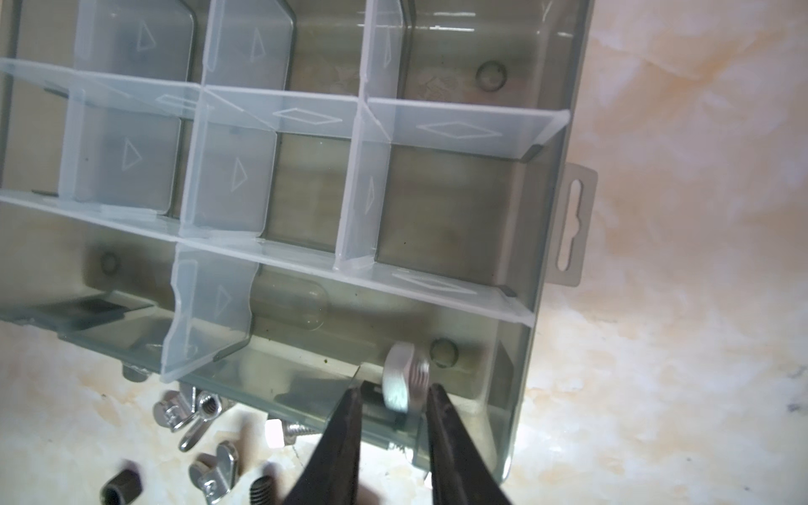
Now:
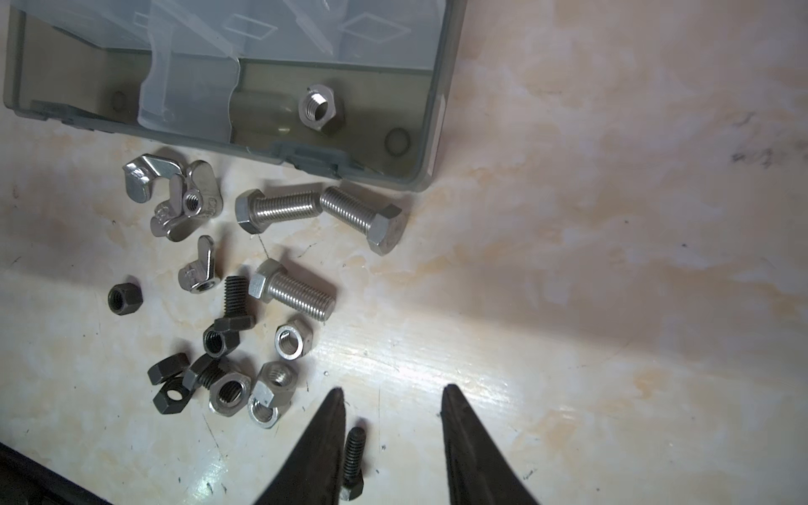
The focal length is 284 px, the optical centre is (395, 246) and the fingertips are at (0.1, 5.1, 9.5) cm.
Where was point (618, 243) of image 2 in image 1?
[682, 480]
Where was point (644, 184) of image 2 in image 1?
[705, 424]
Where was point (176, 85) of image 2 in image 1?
[199, 318]
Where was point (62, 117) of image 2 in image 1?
[54, 332]
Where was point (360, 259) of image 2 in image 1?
[405, 469]
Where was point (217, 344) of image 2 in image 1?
out of view
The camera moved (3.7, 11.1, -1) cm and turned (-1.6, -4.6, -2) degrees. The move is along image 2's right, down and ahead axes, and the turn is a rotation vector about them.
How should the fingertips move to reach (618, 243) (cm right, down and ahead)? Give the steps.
In image 1: (682, 480)
Lens distortion: small
Corrected for the turn = (682, 480) rotated by (1.6, 4.6, 2) degrees = (715, 498)
Parallax in y = 498 − 243 = 255 px
Pixels from centre = 498 − 246 = 252 px
Depth = (focal length × move down − pixels from centre × move ahead) / parallax = (284 × 11.1 − 252 × (-1)) / 255 = (3152.4 − (-252)) / 255 = 3404.4 / 255 = 13.4 cm
Right of the camera = (x − centre x) × depth / focal length = (618 − 395) × 13.4 / 284 = 10.5 cm
Down from the camera = (y − centre y) × depth / focal length = (243 − 246) × 13.4 / 284 = -0.1 cm
From the fingertips = (right, down, depth) − fingertips = (10.5, -0.1, 13.4) − (0.1, 5.1, 9.5) = (10.4, -5.2, 3.9) cm
Is that point where the fingertips would close? no
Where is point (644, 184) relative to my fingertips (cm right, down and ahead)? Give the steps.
In image 1: (705, 424)
Lens distortion: small
Corrected for the turn = (705, 424) rotated by (1.6, 4.6, 2) degrees = (746, 442)
Parallax in y = 442 − 184 = 258 px
Pixels from centre = 442 − 246 = 196 px
Depth = (focal length × move down − pixels from centre × move ahead) / parallax = (284 × 11.1 − 196 × (-1)) / 258 = (3152.4 − (-196)) / 258 = 3348.4 / 258 = 13.0 cm
Right of the camera ≈ 11.5 cm
Down from the camera ≈ -2.6 cm
From the fingertips = (right, down, depth) − fingertips = (11.5, -2.6, 13.0) − (0.1, 5.1, 9.5) = (11.4, -7.7, 3.5) cm
Is that point where the fingertips would close? no
